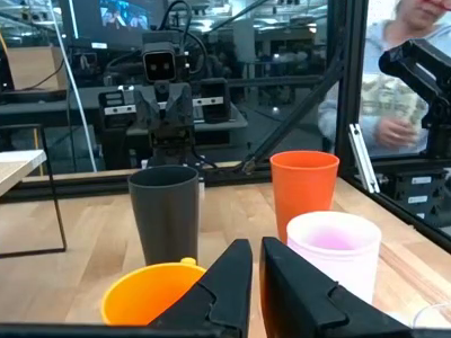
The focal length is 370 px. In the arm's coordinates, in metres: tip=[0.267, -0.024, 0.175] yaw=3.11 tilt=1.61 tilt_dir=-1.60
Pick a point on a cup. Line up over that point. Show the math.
Cup: pixel (335, 238)
Where the gripper would land: below the image
Error right in the image ≈ 0.105 m
Error up in the image ≈ 0.256 m
Image right, in the arm's axes = (cos(yaw), sin(yaw)) = (cos(3.11), sin(3.11)) = (-1.000, 0.032)
Image up, in the arm's axes = (-sin(yaw), cos(yaw)) = (-0.032, -1.000)
Move = error right * image right + error up * image up = 0.105 * (-1.000, 0.032) + 0.256 * (-0.032, -1.000) = (-0.113, -0.253) m
Target = tip + move = (0.267, -0.024) + (-0.113, -0.253) = (0.154, -0.277) m
Length of the move = sqrt((-0.113)^2 + (-0.253)^2) = 0.277 m
Already lined up (within 0.02 m)? 0.277 >= 0.02, so no
